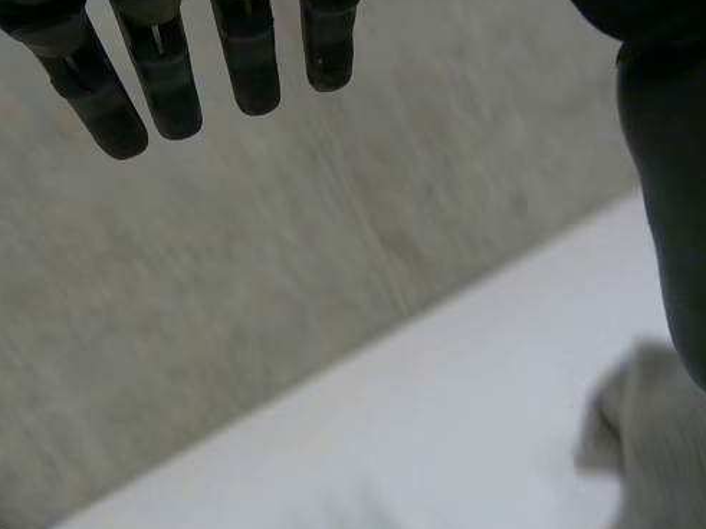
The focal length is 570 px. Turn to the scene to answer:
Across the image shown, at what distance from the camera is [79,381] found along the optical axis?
0.657m

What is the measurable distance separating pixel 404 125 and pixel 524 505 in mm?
473

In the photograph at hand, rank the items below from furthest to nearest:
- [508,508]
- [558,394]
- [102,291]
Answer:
[102,291] > [558,394] > [508,508]

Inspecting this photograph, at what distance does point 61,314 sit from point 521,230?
0.602 meters

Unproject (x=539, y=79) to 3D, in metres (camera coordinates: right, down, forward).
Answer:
(0.250, -0.247, 0.773)

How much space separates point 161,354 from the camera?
67.8cm

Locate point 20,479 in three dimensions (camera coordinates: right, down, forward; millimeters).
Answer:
(-400, 259, 654)

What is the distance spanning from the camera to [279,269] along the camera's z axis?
70.5 cm

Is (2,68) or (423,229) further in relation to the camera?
(423,229)

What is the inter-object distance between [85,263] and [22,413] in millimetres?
194

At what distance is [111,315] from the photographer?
0.657 m

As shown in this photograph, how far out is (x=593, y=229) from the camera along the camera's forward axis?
0.791 meters

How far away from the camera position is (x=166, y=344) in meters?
0.678

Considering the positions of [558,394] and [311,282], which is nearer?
[558,394]

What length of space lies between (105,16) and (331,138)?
0.277 metres

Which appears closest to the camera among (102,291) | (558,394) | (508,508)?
(508,508)

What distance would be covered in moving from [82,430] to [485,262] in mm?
563

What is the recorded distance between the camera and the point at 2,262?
61.9 cm

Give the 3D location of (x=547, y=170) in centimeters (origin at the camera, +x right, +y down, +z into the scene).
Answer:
(27.0, -13.0, 79.6)

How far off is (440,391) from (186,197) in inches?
14.38

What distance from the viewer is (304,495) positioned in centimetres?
52.3

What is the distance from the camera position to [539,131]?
2.573 ft
